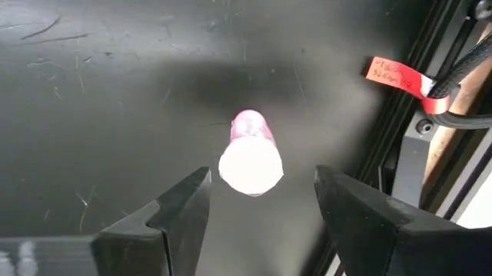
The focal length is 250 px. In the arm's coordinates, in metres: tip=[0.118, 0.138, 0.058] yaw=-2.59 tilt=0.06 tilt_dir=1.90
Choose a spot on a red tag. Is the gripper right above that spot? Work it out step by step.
Red tag: at (393, 74)
Going straight down, the gripper lands at: (268, 177)
Error right in the image ~ 0.074 m
Error up in the image ~ 0.035 m
Image right, in the arm's axes = (cos(yaw), sin(yaw)) = (cos(-2.59), sin(-2.59)) = (-0.852, -0.524)
Image up, in the arm's axes = (-sin(yaw), cos(yaw)) = (0.524, -0.852)
Move = error right * image right + error up * image up = 0.074 * (-0.852, -0.524) + 0.035 * (0.524, -0.852) = (-0.045, -0.069) m
Goal = tip + move = (0.118, 0.138) + (-0.045, -0.069) = (0.073, 0.069) m
Length of the move = sqrt((-0.045)**2 + (-0.069)**2) = 0.082 m
Lined up (within 0.02 m)? 0.082 >= 0.02, so no
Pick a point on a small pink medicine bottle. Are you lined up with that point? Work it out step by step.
Small pink medicine bottle: at (250, 153)
Going straight down, the gripper lands at: (268, 177)
Error right in the image ~ -0.008 m
Error up in the image ~ 0.016 m
Image right, in the arm's axes = (cos(yaw), sin(yaw)) = (cos(-2.59), sin(-2.59)) = (-0.852, -0.524)
Image up, in the arm's axes = (-sin(yaw), cos(yaw)) = (0.524, -0.852)
Move = error right * image right + error up * image up = -0.008 * (-0.852, -0.524) + 0.016 * (0.524, -0.852) = (0.015, -0.009) m
Goal = tip + move = (0.118, 0.138) + (0.015, -0.009) = (0.133, 0.129) m
Length of the move = sqrt(0.015**2 + (-0.009)**2) = 0.017 m
Lined up (within 0.02 m)? 0.017 < 0.02, so yes
